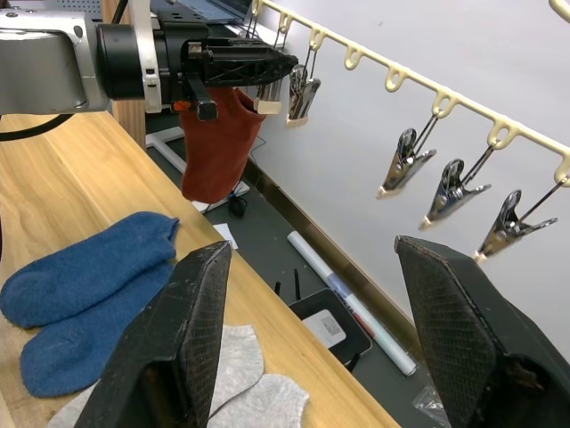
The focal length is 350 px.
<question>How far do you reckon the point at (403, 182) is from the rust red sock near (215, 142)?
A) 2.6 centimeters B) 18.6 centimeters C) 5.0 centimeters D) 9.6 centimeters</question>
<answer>B</answer>
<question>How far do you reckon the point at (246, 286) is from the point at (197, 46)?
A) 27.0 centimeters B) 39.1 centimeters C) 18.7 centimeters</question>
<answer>A</answer>
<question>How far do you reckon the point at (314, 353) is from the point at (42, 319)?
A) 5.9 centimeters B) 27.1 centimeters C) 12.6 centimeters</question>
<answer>B</answer>
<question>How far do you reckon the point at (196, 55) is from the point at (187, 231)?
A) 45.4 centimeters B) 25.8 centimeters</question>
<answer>B</answer>
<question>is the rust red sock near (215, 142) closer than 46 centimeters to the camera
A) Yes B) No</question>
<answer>A</answer>
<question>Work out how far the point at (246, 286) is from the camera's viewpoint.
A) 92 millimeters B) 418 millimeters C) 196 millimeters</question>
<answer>B</answer>
